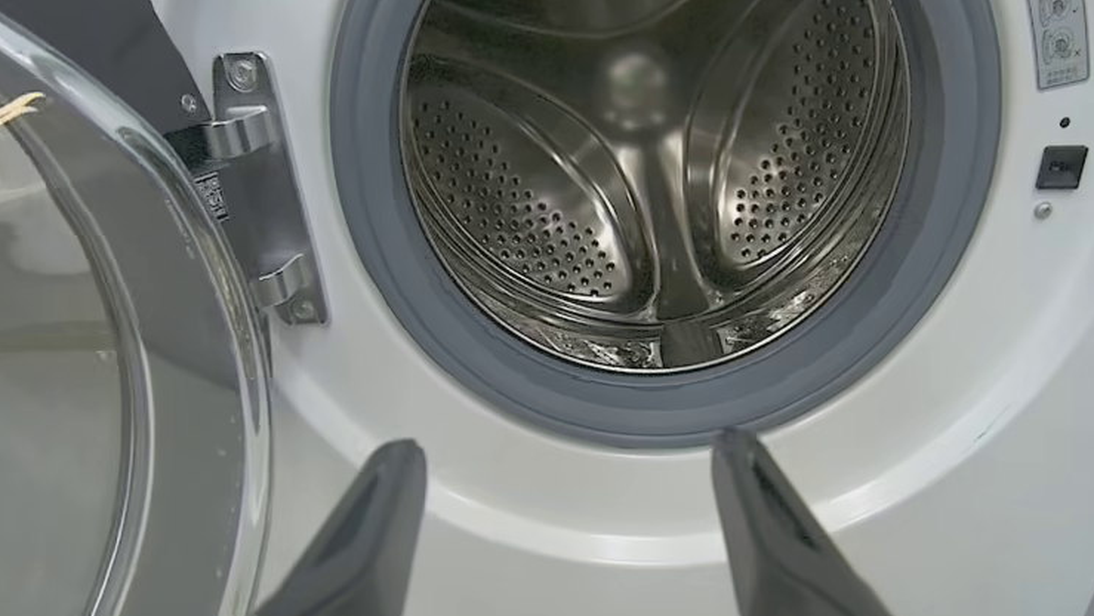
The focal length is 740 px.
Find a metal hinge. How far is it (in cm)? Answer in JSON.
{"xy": [245, 169], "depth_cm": 32.7}
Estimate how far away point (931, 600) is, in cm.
47.1
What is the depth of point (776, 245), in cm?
40.8
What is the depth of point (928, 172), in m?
0.363
